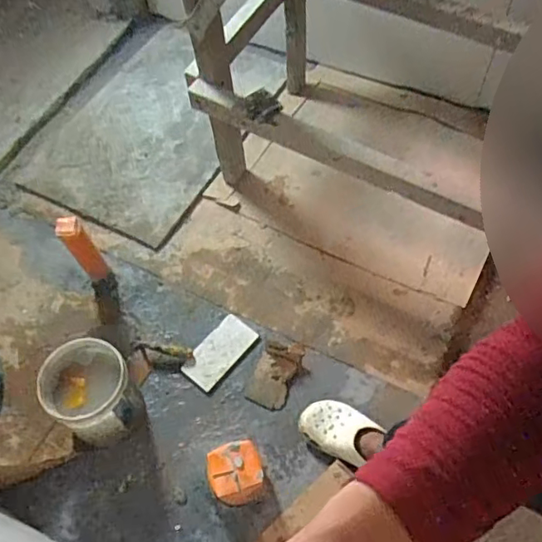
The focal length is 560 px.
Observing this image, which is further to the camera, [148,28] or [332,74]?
[148,28]

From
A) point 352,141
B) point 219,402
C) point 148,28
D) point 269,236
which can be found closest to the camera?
point 352,141

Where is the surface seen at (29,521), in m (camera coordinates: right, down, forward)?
(-0.516, 0.535, 1.198)

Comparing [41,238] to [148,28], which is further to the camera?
[148,28]

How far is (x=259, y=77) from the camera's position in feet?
6.894

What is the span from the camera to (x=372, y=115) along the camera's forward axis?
1662 mm

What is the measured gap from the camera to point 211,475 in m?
1.095

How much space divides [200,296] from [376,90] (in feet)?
2.874

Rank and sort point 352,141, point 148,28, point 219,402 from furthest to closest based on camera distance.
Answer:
point 148,28
point 219,402
point 352,141

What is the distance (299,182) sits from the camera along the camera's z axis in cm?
165.1

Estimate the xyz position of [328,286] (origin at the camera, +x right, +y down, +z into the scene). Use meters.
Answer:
(0.152, 0.041, 1.480)

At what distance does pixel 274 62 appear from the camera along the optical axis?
2.067m

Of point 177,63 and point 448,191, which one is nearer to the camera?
point 448,191

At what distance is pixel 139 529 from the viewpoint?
47.31 inches

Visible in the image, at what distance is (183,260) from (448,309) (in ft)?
2.351

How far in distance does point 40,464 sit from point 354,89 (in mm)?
1402

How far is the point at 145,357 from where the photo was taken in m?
1.400

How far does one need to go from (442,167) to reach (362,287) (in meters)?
0.370

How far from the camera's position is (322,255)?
1.533m

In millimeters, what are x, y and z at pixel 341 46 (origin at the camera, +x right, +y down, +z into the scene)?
(231, -738, 1842)

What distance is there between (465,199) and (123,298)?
0.906 meters

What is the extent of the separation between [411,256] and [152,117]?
971 millimetres

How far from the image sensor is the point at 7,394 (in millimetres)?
1340
